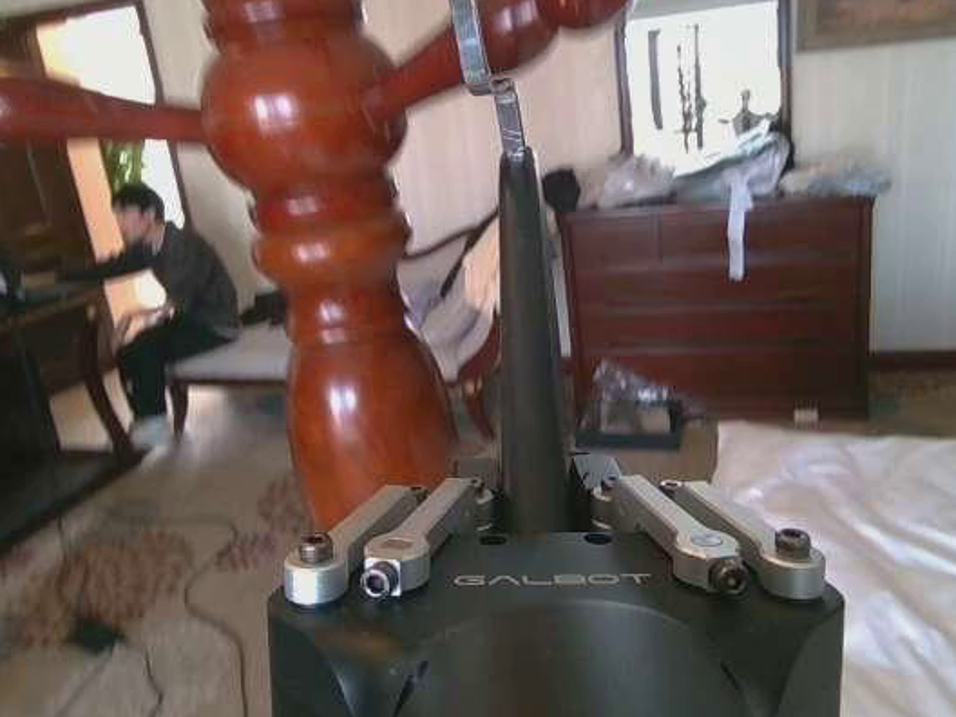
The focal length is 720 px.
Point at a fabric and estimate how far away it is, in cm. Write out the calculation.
Pixel: (176, 339)
Endpoints: (128, 397), (194, 321)
Apparent size = √((194 − 128)² + (397 − 321)²) = 101 px
Physical size ≈ 44.0 cm
Distance from the camera = focal length × physical size ÷ apparent size = 720 × 44.0 ÷ 101 = 313.7 cm
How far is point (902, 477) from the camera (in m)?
1.283
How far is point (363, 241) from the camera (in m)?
0.309
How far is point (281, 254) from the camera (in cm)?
30.7
